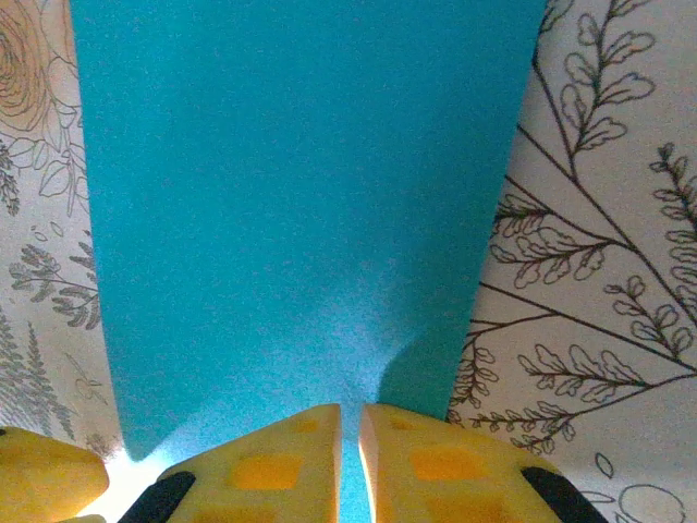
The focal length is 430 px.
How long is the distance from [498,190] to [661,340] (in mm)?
32

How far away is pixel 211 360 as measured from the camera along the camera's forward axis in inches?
4.25

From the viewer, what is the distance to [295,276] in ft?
0.286

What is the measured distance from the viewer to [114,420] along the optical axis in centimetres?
14.2

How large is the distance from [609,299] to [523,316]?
13mm

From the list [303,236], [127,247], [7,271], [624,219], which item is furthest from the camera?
[7,271]

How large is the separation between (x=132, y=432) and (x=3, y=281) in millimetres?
70

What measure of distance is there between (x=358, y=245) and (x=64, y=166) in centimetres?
8.6

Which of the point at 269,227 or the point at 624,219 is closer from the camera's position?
the point at 624,219

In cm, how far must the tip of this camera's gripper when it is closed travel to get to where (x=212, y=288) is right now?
4.5

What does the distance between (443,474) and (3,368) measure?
18.3cm

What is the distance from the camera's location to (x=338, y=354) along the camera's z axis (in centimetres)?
8.8

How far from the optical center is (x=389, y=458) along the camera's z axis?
67mm

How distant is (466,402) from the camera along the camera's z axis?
7.9 centimetres

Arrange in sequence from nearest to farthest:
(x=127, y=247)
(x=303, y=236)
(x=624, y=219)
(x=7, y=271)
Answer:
(x=624, y=219) < (x=303, y=236) < (x=127, y=247) < (x=7, y=271)

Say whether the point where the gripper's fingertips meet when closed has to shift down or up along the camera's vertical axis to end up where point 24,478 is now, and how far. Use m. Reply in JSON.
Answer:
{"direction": "down", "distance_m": 0.032}

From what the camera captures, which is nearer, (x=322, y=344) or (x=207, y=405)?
(x=322, y=344)

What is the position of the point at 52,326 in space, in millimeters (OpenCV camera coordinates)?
(-100, 22, 141)

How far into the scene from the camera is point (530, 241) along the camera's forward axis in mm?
65

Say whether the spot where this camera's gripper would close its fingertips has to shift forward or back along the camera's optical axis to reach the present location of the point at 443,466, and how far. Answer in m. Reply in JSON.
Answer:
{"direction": "back", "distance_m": 0.021}

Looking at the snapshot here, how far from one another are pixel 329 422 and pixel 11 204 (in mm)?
121

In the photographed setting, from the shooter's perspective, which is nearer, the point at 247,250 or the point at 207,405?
the point at 247,250

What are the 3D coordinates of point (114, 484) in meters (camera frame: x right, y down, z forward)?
(-0.088, 0.083, 0.157)

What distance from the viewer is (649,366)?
0.063m

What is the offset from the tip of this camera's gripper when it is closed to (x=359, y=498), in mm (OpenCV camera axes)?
(1, 20, 6)

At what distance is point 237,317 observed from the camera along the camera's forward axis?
0.324 feet

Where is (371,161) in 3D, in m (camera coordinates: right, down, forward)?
(0.003, -0.017, 0.072)
